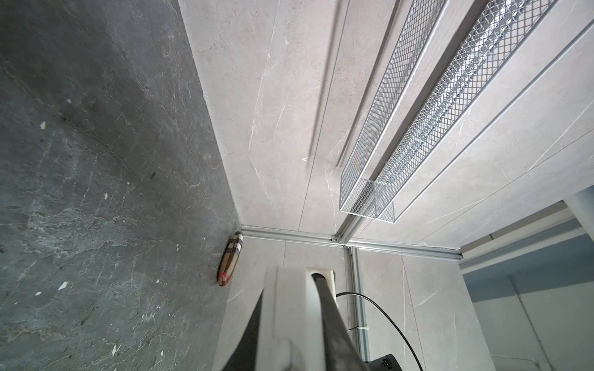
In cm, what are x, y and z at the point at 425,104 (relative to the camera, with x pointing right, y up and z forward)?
(22.2, 11.5, 35.7)

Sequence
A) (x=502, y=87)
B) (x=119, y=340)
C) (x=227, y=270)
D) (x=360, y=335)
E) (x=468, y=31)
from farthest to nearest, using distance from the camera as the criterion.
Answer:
(x=360, y=335), (x=227, y=270), (x=502, y=87), (x=468, y=31), (x=119, y=340)

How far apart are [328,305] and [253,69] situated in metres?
0.367

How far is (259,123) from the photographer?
449mm

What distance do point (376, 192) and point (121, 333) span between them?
494mm

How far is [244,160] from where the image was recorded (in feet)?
1.793

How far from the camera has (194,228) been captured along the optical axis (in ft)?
1.268

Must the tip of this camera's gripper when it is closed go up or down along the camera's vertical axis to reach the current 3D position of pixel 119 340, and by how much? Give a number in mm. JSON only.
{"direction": "down", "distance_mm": 117}

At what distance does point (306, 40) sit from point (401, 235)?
2.552 feet

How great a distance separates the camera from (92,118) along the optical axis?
171 millimetres

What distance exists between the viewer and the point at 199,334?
46.8 centimetres

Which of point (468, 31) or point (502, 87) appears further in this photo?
point (502, 87)

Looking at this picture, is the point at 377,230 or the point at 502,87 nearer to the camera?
the point at 502,87

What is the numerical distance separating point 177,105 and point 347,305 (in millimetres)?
817

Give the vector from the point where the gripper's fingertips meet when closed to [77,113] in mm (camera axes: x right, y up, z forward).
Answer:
(-167, 95, 65)

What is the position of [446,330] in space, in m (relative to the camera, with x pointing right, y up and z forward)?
(0.547, -0.528, 0.757)

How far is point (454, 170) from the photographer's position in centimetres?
51.4

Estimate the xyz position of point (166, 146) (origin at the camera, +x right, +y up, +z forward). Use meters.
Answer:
(-0.172, 0.037, 0.274)

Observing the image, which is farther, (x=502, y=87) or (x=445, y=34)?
(x=502, y=87)

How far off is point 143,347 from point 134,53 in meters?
0.334

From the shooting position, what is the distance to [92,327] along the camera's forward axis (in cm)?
19.3

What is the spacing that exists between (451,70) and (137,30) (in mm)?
405

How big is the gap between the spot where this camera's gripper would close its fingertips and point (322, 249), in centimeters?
83.8

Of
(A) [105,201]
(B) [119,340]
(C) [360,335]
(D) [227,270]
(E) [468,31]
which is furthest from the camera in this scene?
(C) [360,335]

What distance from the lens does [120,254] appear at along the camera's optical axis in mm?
216

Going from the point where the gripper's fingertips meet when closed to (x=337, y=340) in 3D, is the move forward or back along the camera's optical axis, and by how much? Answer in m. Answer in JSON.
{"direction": "back", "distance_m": 0.030}

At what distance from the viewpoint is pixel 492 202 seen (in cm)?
61.1
